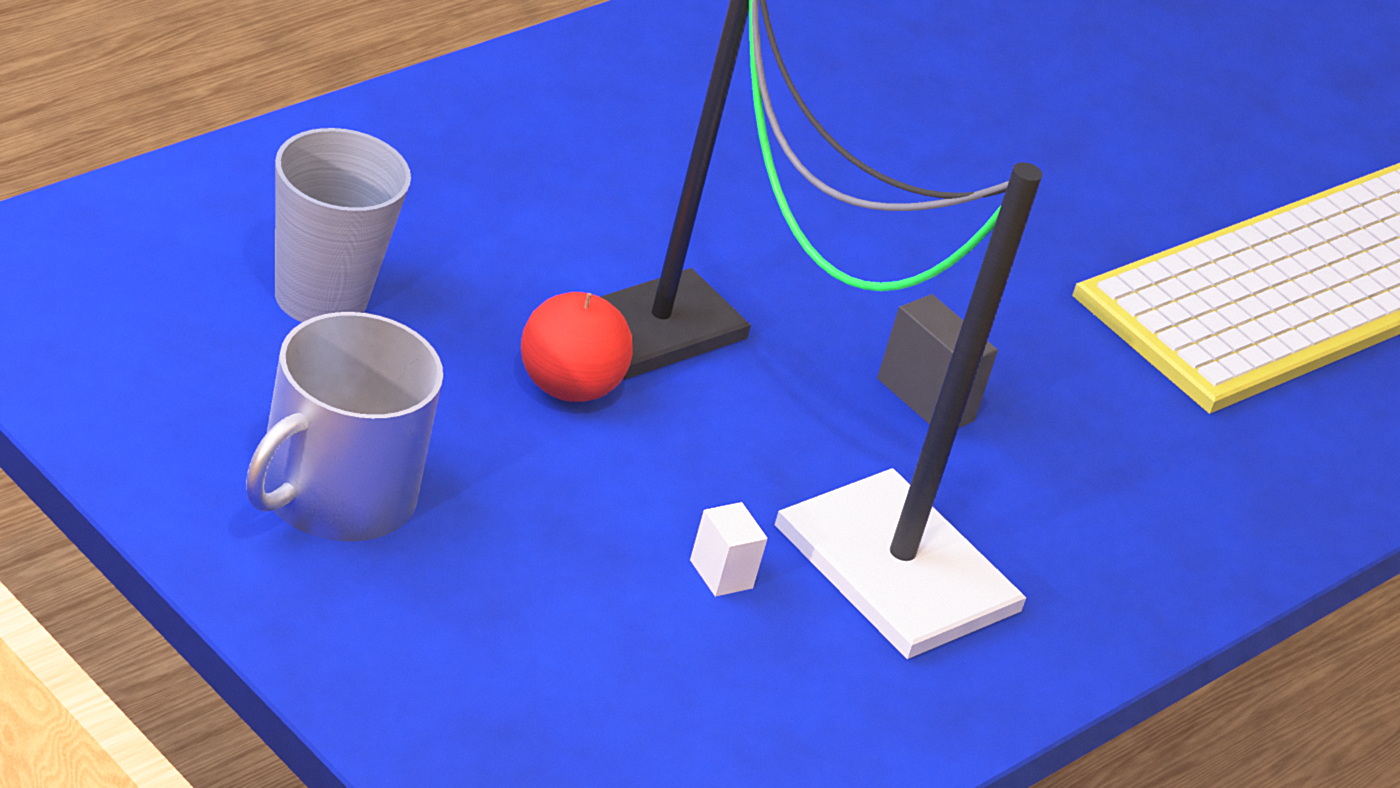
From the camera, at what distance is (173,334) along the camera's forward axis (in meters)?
2.064

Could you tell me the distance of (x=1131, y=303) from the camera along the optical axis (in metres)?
2.258

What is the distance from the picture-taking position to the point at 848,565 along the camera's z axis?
200.6 cm

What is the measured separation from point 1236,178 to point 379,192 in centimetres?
65.9

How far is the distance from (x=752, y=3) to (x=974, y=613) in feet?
1.224

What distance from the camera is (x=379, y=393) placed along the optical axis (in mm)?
1998

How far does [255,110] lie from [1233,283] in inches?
50.94

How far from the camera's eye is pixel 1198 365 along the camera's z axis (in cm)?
222.4

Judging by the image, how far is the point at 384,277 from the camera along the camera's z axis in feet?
7.043

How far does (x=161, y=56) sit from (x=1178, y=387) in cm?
143.0

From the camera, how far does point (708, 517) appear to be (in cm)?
197.7

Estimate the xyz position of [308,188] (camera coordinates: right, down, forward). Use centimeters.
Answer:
(-23.7, -12.4, 209.9)

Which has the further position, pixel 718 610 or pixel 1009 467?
pixel 1009 467

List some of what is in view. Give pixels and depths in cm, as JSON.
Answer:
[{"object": "block", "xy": [728, 549], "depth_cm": 196.2}, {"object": "cup", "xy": [334, 219], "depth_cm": 203.2}]

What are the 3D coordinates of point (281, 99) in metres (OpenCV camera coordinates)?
(-0.402, -0.283, 3.336)

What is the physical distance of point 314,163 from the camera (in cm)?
209.1

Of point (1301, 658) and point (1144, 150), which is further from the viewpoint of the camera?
point (1301, 658)

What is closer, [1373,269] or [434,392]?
[434,392]
